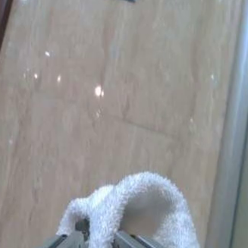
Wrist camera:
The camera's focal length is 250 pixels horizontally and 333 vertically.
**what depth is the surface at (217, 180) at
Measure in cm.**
53.4 centimetres

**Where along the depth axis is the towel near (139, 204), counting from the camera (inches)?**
7.3 inches

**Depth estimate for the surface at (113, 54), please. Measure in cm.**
57.1 centimetres

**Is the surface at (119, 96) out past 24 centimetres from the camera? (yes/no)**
yes

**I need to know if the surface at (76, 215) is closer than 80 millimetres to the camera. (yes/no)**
no

